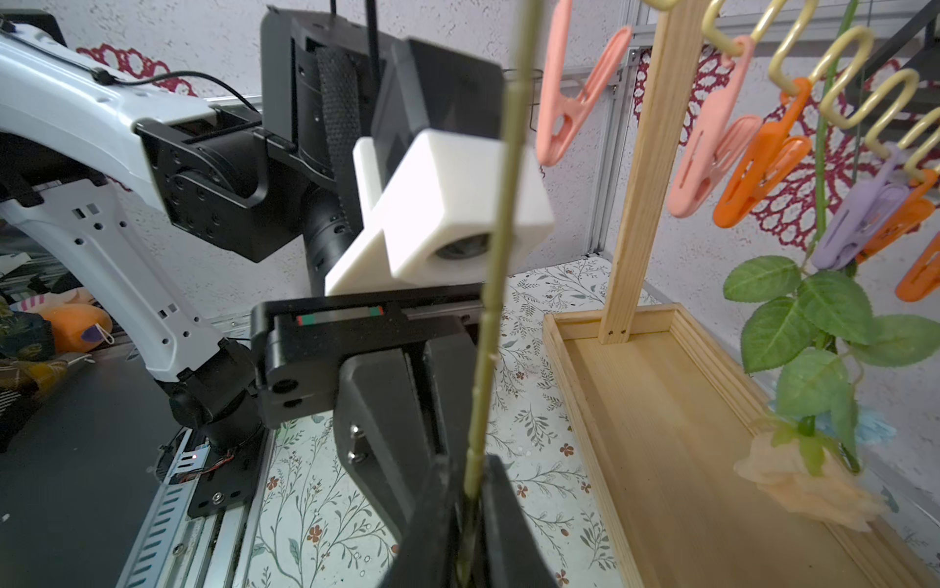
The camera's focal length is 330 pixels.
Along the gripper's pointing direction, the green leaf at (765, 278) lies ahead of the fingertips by 16.9 centimetres.
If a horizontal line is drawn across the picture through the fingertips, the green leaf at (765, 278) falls above it.
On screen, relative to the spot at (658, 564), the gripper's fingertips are higher.
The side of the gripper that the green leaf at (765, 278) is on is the right.
